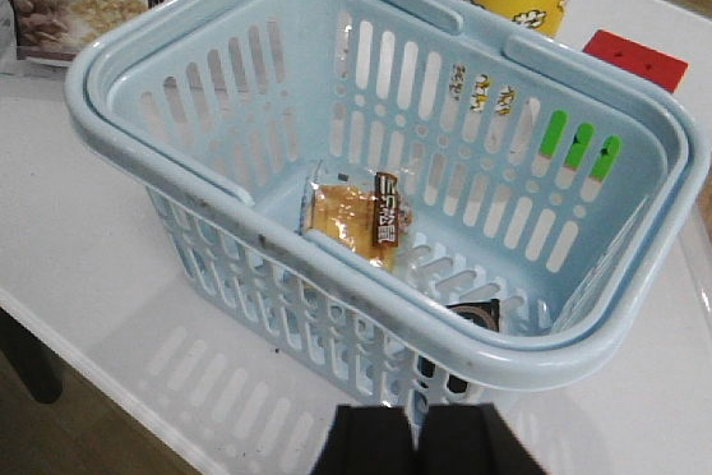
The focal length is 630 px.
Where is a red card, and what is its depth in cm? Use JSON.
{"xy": [661, 68], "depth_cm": 55.5}
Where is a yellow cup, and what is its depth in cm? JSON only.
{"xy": [549, 13], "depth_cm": 54.6}
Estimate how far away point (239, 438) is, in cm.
41.4
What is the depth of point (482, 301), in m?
0.443
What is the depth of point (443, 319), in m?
0.263
